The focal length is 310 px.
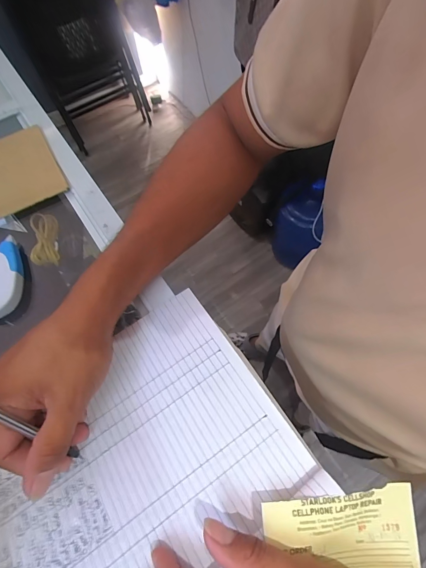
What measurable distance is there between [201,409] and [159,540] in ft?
0.29

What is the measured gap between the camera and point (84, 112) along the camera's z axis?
1755mm

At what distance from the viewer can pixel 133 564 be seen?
20.7 cm

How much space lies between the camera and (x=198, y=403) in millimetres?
250

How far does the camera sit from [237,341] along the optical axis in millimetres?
1292

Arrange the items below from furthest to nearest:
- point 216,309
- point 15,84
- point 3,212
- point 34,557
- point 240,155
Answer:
point 216,309 > point 15,84 > point 3,212 > point 240,155 > point 34,557

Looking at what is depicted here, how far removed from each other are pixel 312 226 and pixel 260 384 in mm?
1029

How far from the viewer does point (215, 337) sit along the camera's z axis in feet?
0.90

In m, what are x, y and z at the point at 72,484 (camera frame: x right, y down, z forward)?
(-0.107, 0.153, 0.233)

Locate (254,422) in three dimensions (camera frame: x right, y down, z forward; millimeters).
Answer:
(33, 109, 239)

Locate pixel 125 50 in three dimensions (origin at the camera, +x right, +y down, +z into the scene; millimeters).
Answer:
(-507, -1348, 1770)

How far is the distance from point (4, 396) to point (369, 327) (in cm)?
25.2

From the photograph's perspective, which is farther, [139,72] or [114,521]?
[139,72]

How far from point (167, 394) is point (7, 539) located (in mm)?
146

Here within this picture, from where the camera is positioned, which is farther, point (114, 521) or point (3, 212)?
point (3, 212)

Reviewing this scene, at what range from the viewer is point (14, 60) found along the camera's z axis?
1.43 m

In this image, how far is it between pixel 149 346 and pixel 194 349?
4.2 cm

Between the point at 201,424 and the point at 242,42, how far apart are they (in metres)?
1.33

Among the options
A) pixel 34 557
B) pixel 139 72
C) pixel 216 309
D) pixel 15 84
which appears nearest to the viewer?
pixel 34 557

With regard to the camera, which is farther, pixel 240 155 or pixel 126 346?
pixel 240 155

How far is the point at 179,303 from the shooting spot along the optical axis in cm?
29.4

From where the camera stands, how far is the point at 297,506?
202mm

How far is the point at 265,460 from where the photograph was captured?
0.23m
